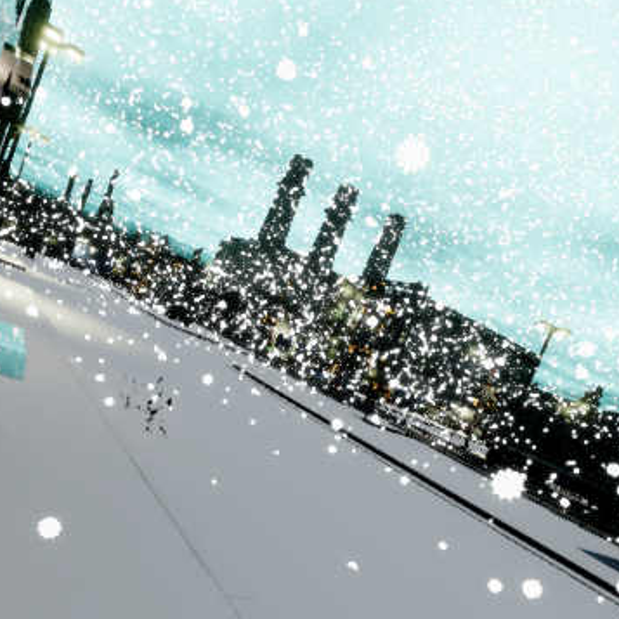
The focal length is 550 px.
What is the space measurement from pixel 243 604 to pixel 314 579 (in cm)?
219

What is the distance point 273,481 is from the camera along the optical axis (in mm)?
10414

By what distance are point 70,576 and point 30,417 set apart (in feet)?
13.2

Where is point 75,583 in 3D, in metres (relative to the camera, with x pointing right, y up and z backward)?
(-1.80, -2.11, -3.88)

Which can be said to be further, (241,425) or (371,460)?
(371,460)

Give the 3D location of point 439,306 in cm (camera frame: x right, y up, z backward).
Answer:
(302, -5, -1357)

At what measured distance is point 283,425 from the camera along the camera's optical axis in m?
18.0

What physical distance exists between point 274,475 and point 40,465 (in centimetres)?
580

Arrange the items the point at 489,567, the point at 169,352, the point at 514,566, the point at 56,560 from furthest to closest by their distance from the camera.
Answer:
the point at 169,352 > the point at 514,566 > the point at 489,567 > the point at 56,560

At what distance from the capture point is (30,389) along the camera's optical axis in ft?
28.7

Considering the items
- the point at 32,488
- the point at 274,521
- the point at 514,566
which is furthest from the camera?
the point at 514,566

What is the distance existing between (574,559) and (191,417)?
10.4 m

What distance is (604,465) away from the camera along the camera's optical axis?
28080 millimetres

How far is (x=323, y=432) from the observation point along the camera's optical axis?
20.3 metres

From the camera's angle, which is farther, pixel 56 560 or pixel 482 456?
pixel 482 456

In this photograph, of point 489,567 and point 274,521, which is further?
point 489,567

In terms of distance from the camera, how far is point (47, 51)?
22.4 meters

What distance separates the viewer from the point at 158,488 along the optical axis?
258 inches

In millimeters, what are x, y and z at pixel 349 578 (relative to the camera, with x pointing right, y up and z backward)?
(522, -3629, -7051)

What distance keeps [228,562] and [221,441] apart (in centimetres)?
679

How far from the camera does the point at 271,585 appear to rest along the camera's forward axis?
588cm

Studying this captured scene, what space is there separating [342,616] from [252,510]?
8.74 ft

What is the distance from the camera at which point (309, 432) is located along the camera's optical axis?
18850 millimetres
